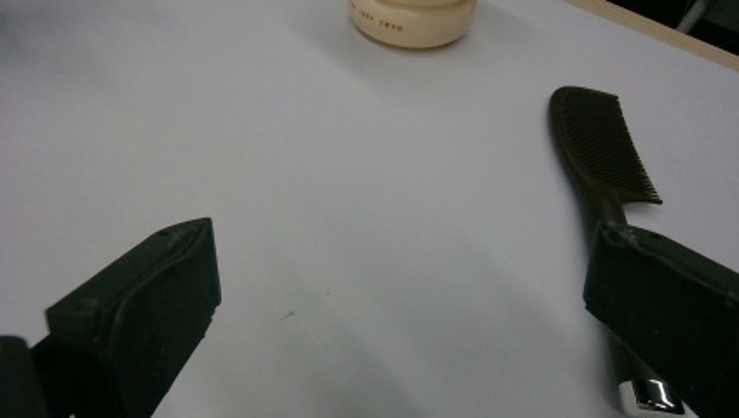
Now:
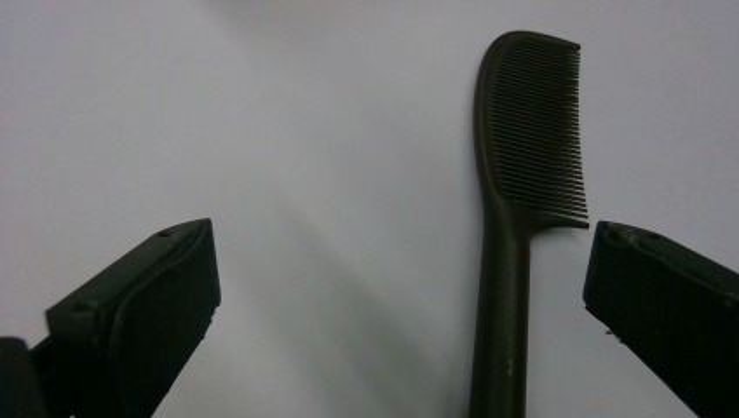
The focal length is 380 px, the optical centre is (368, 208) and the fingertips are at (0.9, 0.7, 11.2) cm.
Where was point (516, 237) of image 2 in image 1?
[610, 202]
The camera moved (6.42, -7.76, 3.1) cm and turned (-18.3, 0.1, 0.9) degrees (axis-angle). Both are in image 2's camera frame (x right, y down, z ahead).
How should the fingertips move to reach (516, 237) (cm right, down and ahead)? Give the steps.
Same point in image 1: (610, 202)
Lens distortion: small
Corrected for the turn = (610, 202) rotated by (18.3, -0.1, -0.9) degrees = (623, 72)
Disparity in y = 72 − 237 = -165 px
Pixels from centre = 72 − 208 = -136 px
Depth = (focal length × move down − pixels from centre × move ahead) / disparity = (380 × (-7.76) − (-136) × 3.1) / (-165) = (-2948.8 − (-421.6)) / (-165) = -2527.2 / (-165) = 15.3 cm
Right of the camera = (x − centre x) × depth / focal length = (516 − 368) × 15.3 / 380 = 6.0 cm
Down from the camera = (y − centre y) × depth / focal length = (237 − 208) × 15.3 / 380 = 1.2 cm
Offset = (right, down, depth) − fingertips = (6.0, 1.2, 15.3) − (0.9, 0.7, 11.2) = (5.1, 0.5, 4.1) cm
Between the fingers? no
